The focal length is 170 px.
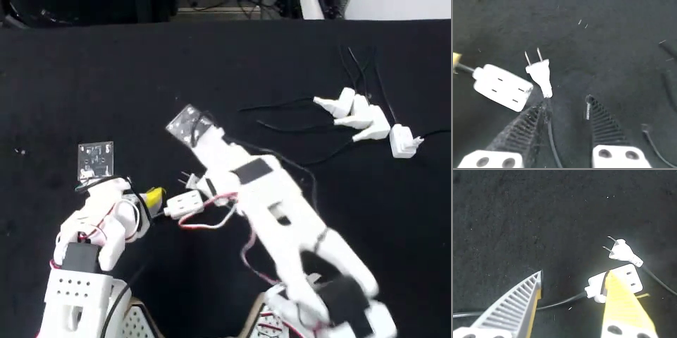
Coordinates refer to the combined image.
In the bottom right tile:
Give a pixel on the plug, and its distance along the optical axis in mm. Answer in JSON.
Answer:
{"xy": [620, 250], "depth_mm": 191}

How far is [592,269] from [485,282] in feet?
0.365

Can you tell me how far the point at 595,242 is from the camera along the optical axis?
19.6cm

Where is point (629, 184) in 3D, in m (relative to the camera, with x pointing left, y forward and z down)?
(-0.084, 0.225, -0.091)

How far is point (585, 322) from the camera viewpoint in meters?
0.173

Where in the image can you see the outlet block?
[628, 278]

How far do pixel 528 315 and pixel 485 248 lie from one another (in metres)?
0.112

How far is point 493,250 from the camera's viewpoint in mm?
174

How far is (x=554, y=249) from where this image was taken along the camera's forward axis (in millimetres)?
186

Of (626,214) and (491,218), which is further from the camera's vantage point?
(626,214)

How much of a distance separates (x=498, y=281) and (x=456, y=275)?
4.0cm

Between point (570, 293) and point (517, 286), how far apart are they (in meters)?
0.086

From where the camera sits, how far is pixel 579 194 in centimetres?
20.8

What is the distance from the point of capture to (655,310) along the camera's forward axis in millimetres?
188

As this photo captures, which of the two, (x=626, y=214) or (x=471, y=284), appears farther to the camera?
(x=626, y=214)

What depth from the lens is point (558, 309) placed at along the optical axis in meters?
0.172

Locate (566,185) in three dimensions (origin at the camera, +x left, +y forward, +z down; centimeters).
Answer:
(-0.2, 20.9, -8.5)

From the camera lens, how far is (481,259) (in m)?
0.169

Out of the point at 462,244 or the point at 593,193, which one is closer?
the point at 462,244
